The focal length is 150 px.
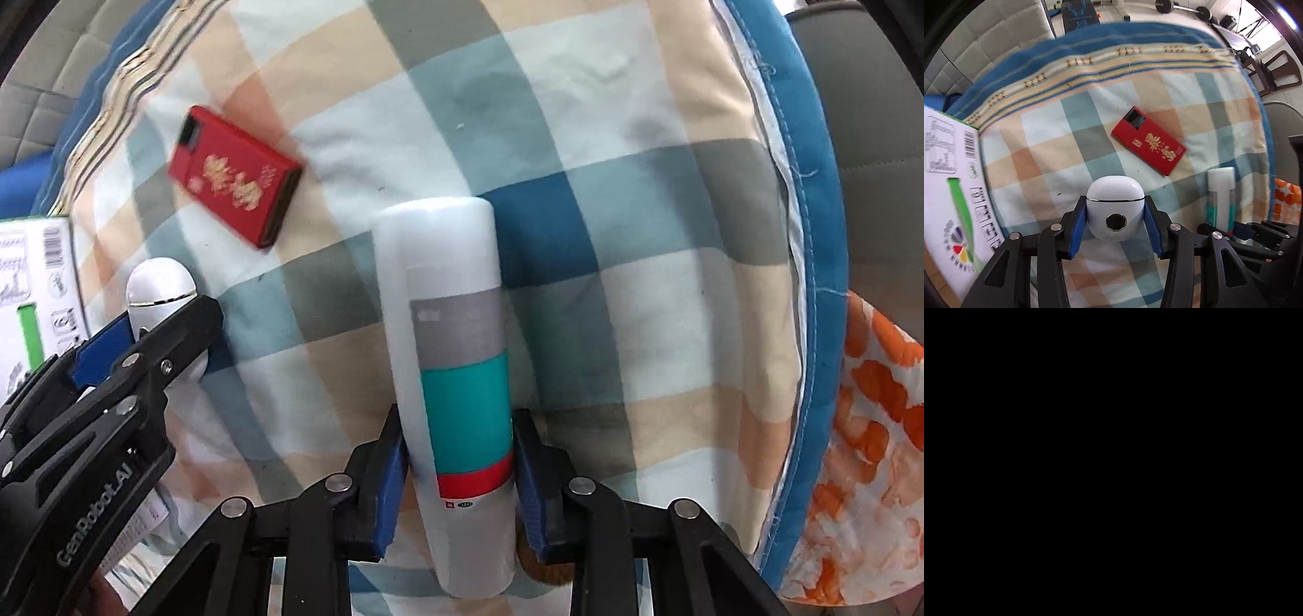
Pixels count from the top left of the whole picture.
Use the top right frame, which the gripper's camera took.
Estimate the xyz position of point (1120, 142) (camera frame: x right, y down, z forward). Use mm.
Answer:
(5, -15, 119)

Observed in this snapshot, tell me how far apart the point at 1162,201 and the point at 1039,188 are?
4.34 inches

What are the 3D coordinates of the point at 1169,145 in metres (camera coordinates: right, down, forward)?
(0.049, -0.014, 0.120)

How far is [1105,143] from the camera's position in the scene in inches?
4.66

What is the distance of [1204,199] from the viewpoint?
126 millimetres

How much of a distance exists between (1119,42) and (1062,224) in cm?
16.9

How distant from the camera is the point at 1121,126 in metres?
0.117

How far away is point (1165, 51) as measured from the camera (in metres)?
0.112

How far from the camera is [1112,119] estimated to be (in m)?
0.118

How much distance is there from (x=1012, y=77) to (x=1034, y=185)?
0.388 ft

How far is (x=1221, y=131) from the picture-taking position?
0.123 m

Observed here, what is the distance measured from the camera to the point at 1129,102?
11.8 cm

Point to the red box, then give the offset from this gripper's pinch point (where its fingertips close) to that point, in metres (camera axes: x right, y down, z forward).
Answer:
[1149,144], offset (0.030, -0.049, -0.011)

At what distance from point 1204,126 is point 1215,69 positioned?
0.078 meters

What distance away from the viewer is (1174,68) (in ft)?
0.376
